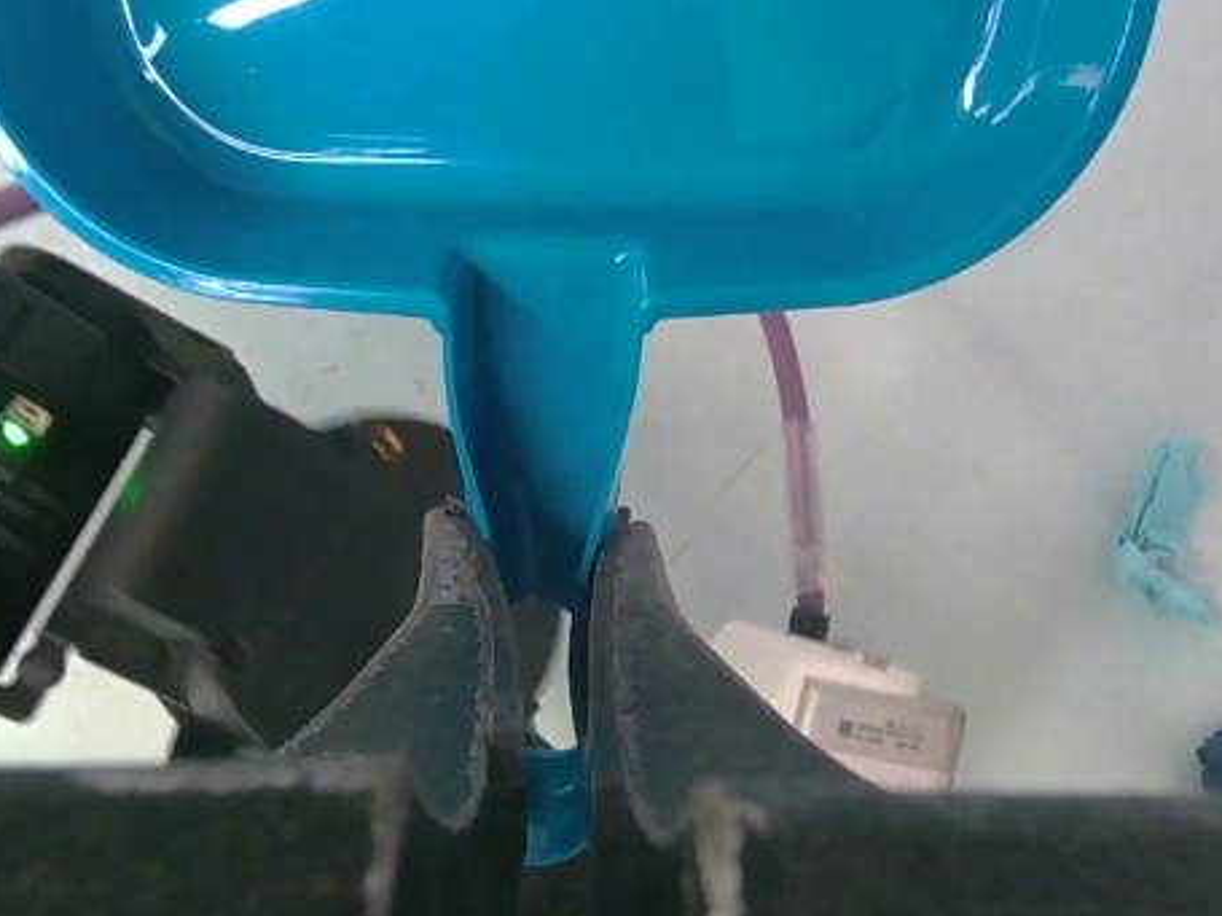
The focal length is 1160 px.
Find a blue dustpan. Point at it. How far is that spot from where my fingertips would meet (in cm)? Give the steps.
Where the fingertips would meet: pixel (560, 538), depth ≈ 14.9 cm
Blue dustpan: pixel (543, 55), depth ≈ 12.7 cm
Ahead = object depth - fingertip depth = 12.7 - 14.9 = -2.2 cm
Right of the fingertips ≈ -0.2 cm
Down from the fingertips ≈ -5.5 cm
Total distance = √(ahead² + right² + down²) = √((-2.2)² + (-0.2)² + (-5.5)²) = 5.9 cm
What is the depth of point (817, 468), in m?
0.459
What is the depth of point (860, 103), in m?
0.129
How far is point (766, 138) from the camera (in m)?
0.130
